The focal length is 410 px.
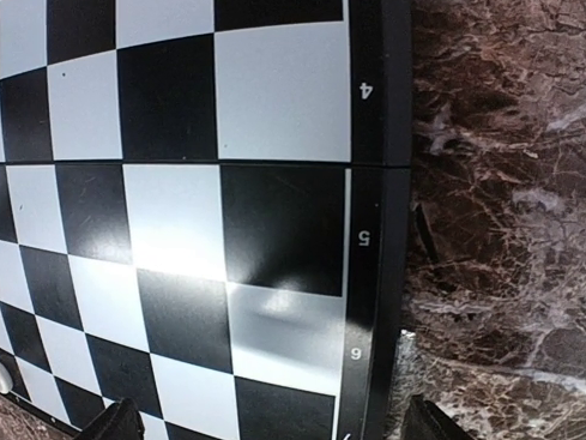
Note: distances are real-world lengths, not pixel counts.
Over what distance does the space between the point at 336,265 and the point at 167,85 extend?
62 mm

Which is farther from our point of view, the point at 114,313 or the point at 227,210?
the point at 114,313

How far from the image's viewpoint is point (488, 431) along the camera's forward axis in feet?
0.373

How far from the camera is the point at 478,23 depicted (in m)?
0.086

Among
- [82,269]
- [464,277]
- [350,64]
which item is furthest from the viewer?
[82,269]

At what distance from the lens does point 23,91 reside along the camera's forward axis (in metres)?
0.116

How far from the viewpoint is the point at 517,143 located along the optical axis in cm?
9.1

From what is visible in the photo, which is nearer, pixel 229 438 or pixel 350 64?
pixel 350 64

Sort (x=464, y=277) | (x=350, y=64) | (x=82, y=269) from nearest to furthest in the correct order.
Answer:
(x=350, y=64)
(x=464, y=277)
(x=82, y=269)

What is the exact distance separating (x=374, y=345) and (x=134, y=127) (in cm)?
8.6

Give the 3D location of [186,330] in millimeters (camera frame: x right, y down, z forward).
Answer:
(-32, 33, 119)

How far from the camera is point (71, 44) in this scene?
0.344 ft

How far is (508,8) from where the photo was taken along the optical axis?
83 millimetres

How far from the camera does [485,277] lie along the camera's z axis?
0.337 ft

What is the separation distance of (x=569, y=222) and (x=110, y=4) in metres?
0.138

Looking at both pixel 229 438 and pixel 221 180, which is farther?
pixel 229 438

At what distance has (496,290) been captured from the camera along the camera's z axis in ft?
0.336

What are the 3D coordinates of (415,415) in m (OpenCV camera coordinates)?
(0.032, 0.050, 0.094)

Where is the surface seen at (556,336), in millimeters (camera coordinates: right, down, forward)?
(77, 33, 99)

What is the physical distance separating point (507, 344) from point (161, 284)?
10.4 cm

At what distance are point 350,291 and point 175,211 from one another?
0.051 meters

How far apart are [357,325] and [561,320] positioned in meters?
0.061

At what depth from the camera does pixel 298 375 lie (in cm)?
11.0
